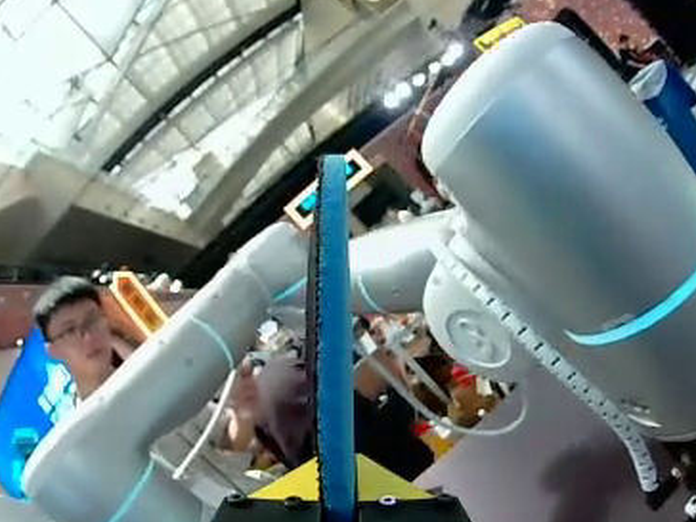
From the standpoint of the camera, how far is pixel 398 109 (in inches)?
279.44

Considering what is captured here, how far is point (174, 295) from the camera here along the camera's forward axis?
6.456 metres

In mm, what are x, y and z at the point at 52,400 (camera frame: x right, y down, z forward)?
(-988, 431, 1017)

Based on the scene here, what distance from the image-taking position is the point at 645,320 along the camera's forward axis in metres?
0.120

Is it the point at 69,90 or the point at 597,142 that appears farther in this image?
the point at 69,90

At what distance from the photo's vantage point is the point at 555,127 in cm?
11.7

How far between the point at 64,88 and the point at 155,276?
4046mm

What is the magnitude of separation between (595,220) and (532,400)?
79.3cm

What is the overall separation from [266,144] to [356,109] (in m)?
1.789

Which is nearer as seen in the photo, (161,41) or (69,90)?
(69,90)

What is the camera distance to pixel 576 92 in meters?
0.115

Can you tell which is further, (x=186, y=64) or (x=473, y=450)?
(x=186, y=64)

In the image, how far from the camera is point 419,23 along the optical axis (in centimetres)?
598.0

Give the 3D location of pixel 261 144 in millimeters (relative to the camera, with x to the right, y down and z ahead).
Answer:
(-1498, -2063, 6747)

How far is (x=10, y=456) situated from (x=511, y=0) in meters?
7.853

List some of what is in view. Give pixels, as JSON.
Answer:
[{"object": "insole", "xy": [331, 316]}]

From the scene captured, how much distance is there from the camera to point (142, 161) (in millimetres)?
5430

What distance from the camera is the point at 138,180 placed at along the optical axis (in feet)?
18.234
